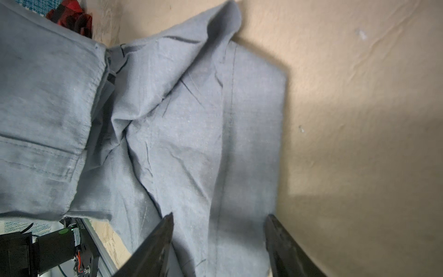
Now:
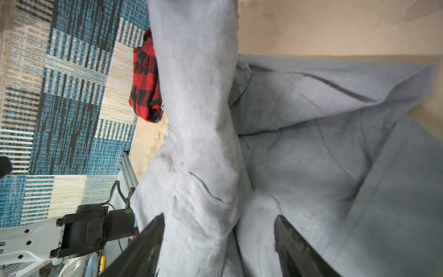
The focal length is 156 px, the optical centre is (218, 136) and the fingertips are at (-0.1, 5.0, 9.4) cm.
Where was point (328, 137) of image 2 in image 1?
[199, 85]
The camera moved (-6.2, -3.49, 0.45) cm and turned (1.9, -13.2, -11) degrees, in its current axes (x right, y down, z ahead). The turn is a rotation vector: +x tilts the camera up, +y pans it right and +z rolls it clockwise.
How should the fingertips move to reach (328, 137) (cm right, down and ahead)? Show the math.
In image 1: (199, 85)
Lens distortion: small
Without the rotation = (199, 85) rotated by (-1.9, 13.2, 11) degrees = (244, 91)
Parallax in x = 244 - 328 = -84 px
Pixels from centre = 244 - 218 = 26 px
Depth = (focal length * move right - pixels from centre * move ahead) / parallax = (156 * (-6.2) - 26 * 0.45) / (-84) = (-967.2 - 11.7) / (-84) = -978.9 / (-84) = 11.7 cm
Right of the camera = (x - centre x) * depth / focal length = (328 - 218) * 11.7 / 156 = 8.2 cm
Down from the camera = (y - centre y) * depth / focal length = (137 - 136) * 11.7 / 156 = 0.1 cm
Offset = (right, down, depth) - fingertips = (8.2, 0.1, 11.7) - (-0.1, 5.0, 9.4) = (8.3, -4.9, 2.3) cm
Is that point where the fingertips would close? no
